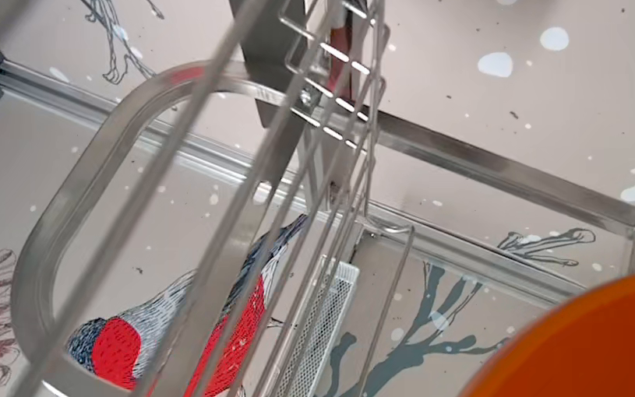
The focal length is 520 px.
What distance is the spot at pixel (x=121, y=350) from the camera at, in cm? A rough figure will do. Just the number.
76
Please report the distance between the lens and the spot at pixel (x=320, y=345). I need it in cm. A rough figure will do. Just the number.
70
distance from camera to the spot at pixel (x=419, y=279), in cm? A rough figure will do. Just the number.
77
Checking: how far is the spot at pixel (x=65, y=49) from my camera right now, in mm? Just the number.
801
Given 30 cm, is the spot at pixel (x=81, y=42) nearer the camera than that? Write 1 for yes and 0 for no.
0
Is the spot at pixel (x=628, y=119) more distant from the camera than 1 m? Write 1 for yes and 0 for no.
0
